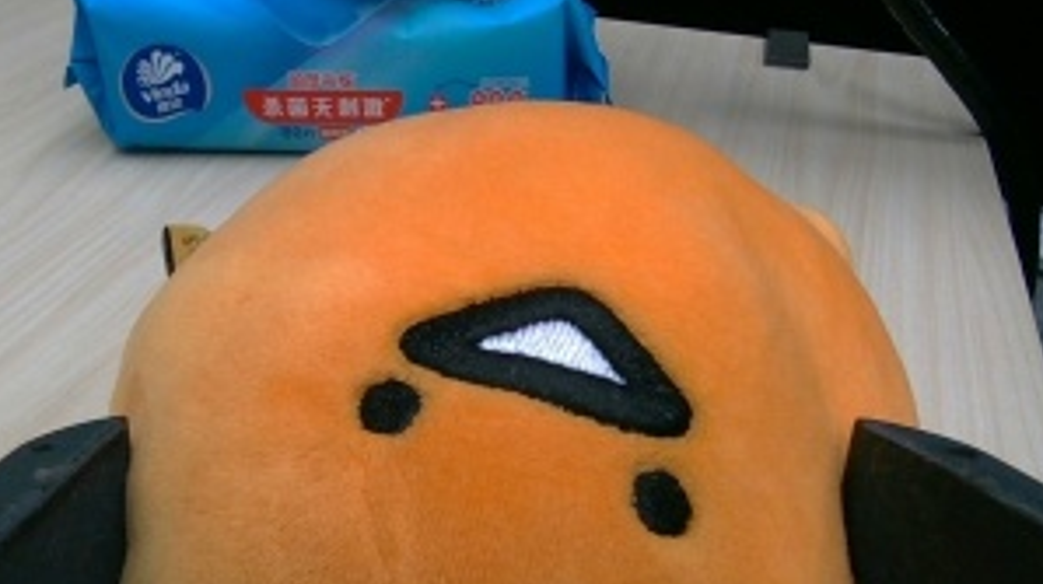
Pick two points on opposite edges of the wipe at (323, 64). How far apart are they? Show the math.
Real span ≈ 20.7 cm
Endpoints: (71, 64), (603, 64)
Span in pixels = 603 − 71 = 532 px
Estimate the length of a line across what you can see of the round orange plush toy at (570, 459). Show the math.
Real span ≈ 8.1 cm
Endpoints: (134, 459), (841, 459)
Span in pixels = 841 − 134 = 707 px
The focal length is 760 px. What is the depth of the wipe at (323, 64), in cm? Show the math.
Depth = focal length × real span / span in pixels = 760 × 20.7 / 532 = 29.6 cm
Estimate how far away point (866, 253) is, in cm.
26.0
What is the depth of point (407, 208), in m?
0.086
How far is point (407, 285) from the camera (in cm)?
8.1
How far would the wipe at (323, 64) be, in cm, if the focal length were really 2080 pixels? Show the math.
Depth = focal length × real span / span in pixels = 2080 × 20.7 / 532 = 80.9 cm
